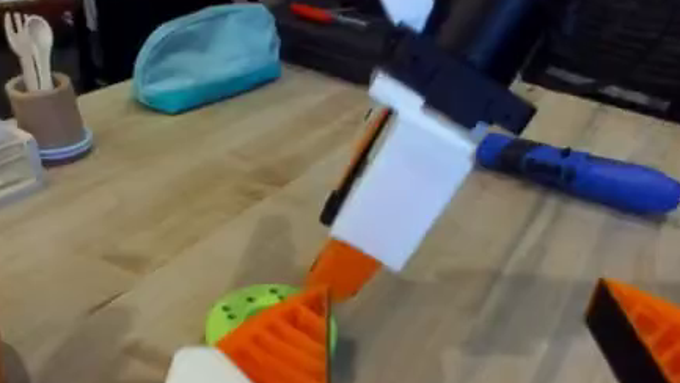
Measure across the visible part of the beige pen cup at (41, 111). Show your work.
True span ≈ 5.7 cm
Endpoints: (16, 119), (76, 100)
Span in pixels = √((76 - 16)² + (119 - 100)²) = 63 px
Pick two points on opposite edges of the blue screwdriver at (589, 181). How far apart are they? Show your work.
True span ≈ 4.2 cm
Endpoints: (586, 198), (596, 156)
Span in pixels = √((596 - 586)² + (198 - 156)²) = 43 px
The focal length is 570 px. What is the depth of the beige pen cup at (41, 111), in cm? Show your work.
Distance from the camera = focal length · true span / span in pixels = 570 · 5.7 / 63 = 51.6 cm
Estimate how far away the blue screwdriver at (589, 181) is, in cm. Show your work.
Distance from the camera = focal length · true span / span in pixels = 570 · 4.2 / 43 = 55.7 cm
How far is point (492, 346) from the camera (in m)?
0.414
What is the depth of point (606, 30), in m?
1.491
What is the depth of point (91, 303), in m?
0.412
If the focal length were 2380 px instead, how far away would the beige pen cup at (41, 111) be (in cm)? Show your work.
Distance from the camera = focal length · true span / span in pixels = 2380 · 5.7 / 63 = 215.3 cm
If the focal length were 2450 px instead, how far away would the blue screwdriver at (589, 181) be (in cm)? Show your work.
Distance from the camera = focal length · true span / span in pixels = 2450 · 4.2 / 43 = 239.3 cm
